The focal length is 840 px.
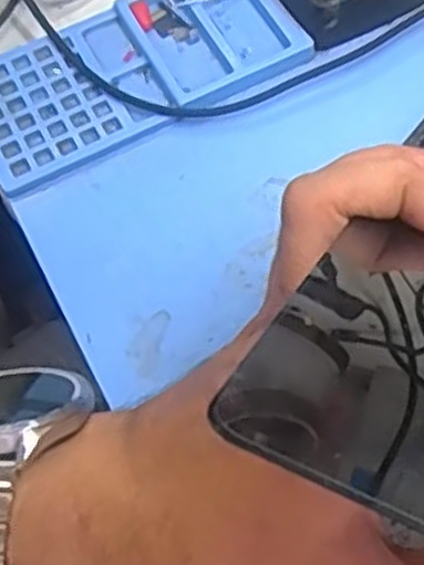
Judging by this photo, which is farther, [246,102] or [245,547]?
[246,102]

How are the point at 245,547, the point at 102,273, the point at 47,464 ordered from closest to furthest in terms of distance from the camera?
the point at 245,547 < the point at 47,464 < the point at 102,273

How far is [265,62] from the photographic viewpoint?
369 millimetres

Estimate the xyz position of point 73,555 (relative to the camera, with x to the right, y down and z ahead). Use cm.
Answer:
(-3.7, 7.4, 25.4)

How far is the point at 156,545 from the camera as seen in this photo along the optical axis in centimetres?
24.6

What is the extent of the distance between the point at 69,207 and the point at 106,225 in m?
0.017

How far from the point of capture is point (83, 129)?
36.4 cm

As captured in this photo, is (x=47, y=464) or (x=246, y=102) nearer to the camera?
(x=47, y=464)

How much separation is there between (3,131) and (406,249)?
0.652 feet

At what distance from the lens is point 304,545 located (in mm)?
238

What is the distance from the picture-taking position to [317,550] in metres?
0.239

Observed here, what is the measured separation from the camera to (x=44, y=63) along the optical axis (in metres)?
0.377

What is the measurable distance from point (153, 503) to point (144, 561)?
15mm

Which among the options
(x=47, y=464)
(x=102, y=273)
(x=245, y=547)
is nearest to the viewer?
(x=245, y=547)

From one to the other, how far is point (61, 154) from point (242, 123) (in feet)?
0.256

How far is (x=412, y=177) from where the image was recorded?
0.766ft

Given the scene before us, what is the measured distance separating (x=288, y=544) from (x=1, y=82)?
238 mm

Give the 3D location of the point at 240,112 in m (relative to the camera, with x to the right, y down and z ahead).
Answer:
(0.012, -0.075, 0.363)

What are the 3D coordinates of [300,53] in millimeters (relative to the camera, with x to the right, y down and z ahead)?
(40, -104, 371)

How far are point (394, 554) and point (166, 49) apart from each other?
0.238 m

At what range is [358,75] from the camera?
14.59 inches

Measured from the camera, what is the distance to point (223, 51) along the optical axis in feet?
1.237
